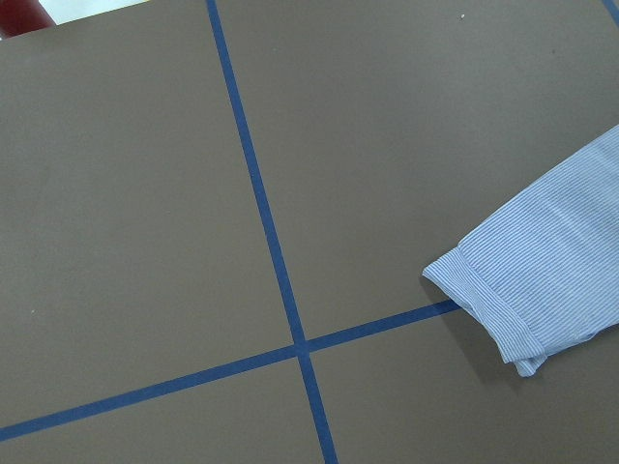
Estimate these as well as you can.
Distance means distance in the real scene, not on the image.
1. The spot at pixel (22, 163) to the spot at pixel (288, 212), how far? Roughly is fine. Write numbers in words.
Two hundred sixty-seven millimetres
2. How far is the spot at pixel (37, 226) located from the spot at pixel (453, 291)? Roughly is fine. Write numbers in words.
Three hundred seventy-nine millimetres
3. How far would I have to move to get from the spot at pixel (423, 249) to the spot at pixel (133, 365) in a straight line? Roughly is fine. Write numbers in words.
Two hundred sixty-seven millimetres
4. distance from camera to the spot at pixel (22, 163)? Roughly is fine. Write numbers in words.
Four hundred thirty-eight millimetres
